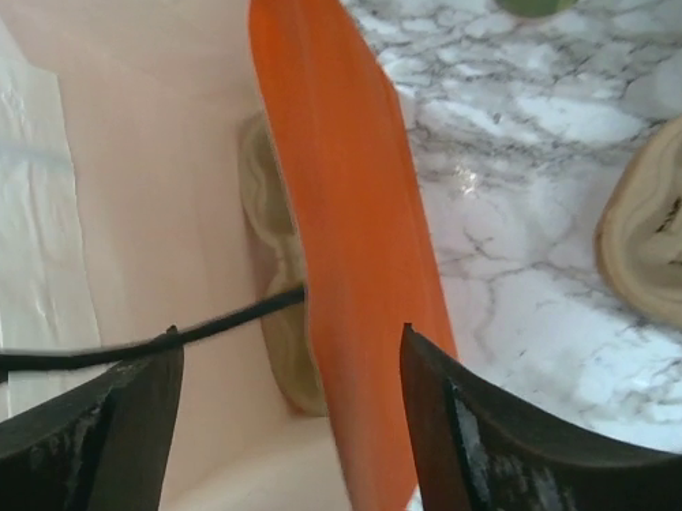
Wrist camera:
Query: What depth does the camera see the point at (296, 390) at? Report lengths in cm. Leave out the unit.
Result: 38.4
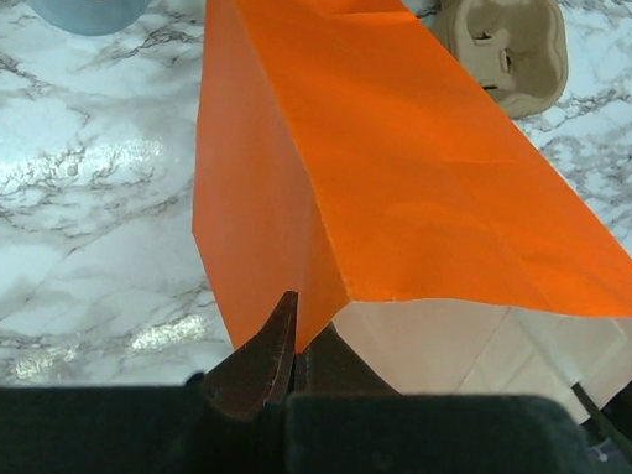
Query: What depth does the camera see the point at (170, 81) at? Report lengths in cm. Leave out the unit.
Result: 40.9
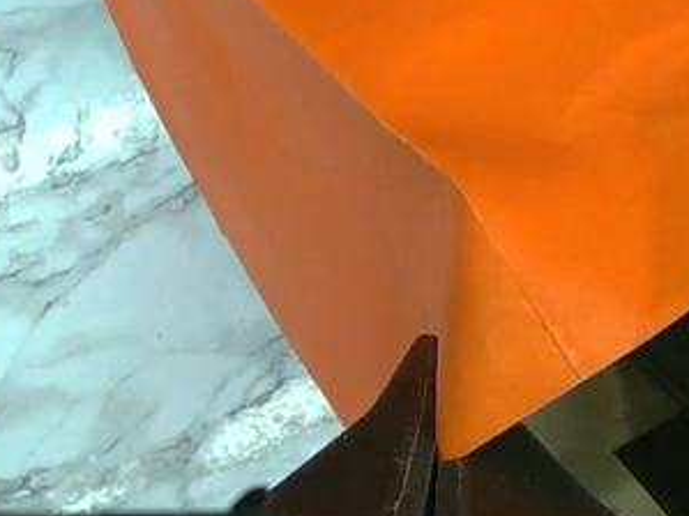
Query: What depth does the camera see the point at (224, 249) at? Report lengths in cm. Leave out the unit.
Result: 42.5
